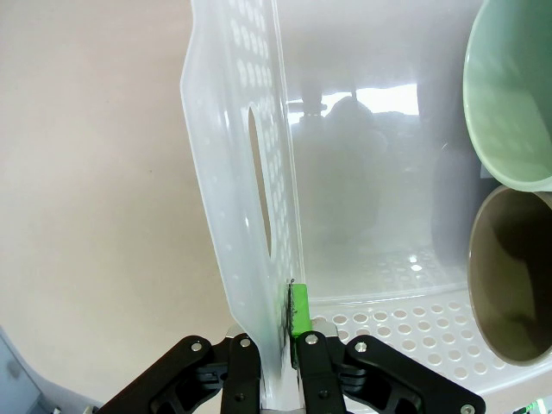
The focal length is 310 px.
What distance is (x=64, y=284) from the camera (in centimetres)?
23.7

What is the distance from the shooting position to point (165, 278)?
0.209 metres

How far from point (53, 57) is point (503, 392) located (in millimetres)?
499

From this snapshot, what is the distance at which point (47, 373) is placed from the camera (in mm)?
339

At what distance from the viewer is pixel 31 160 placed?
0.626 feet

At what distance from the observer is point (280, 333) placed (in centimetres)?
11.0

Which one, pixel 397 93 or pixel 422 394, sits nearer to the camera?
pixel 422 394

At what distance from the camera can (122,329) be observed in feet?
0.800

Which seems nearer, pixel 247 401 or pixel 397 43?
pixel 247 401

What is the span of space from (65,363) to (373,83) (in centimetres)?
44.3

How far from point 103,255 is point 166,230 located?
6.7 centimetres

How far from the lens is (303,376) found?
0.087 metres

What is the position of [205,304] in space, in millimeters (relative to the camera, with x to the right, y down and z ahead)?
(-50, 66, 213)

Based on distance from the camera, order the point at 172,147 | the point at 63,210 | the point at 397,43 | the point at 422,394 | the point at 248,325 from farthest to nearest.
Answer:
the point at 63,210
the point at 172,147
the point at 397,43
the point at 248,325
the point at 422,394

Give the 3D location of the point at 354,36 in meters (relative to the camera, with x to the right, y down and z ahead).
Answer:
(0.040, -0.088, 0.137)

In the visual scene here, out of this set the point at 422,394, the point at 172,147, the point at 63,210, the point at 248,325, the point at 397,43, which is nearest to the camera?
the point at 422,394

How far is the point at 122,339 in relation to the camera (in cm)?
25.0

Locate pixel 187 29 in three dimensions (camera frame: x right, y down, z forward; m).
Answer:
(-0.047, -0.097, 0.143)

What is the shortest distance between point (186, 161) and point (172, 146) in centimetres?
1.3

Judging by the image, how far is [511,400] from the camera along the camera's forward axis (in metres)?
0.230

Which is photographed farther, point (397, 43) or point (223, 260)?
point (397, 43)

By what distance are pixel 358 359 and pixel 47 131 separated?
0.773ft

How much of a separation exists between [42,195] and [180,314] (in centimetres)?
14.8
